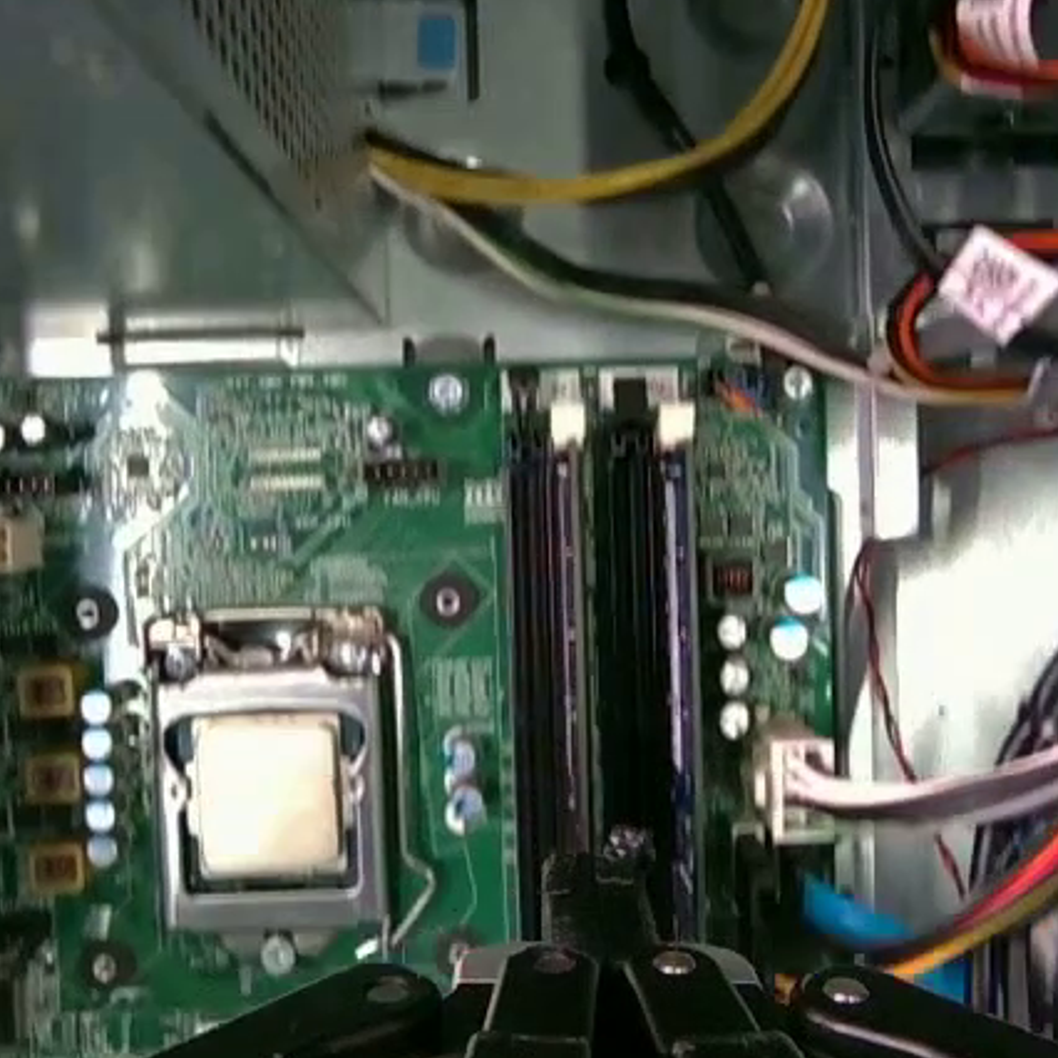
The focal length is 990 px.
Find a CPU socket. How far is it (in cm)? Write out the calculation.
Location: (269, 696)
Opposite edges: (271, 609), (290, 926)
Span in pixels = sqrt((290 - 271)**2 + (926 - 609)**2) = 318 px
True span ~ 6.6 cm
Depth = focal length * true span / span in pixels = 990 * 6.6 / 318 = 20.5 cm
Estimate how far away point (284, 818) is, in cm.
20.1
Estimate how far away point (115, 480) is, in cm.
20.4
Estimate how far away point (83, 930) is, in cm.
20.6
